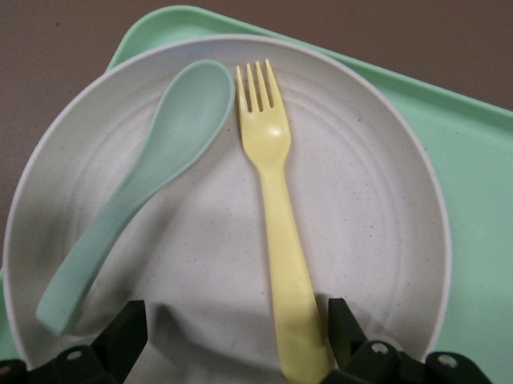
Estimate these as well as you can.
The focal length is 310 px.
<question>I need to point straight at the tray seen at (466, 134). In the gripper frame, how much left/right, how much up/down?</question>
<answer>12.5 cm to the right, then 9.1 cm up</answer>
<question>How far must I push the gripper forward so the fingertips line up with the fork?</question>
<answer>0.7 cm</answer>
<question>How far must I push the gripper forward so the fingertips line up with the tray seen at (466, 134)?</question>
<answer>1.4 cm</answer>
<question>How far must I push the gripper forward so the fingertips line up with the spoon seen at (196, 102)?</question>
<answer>0.6 cm</answer>
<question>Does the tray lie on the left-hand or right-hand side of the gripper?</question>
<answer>right</answer>
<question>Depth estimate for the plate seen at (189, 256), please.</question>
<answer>15.7 cm</answer>
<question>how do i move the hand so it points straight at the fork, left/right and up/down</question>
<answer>1.3 cm to the right, then 9.9 cm up</answer>
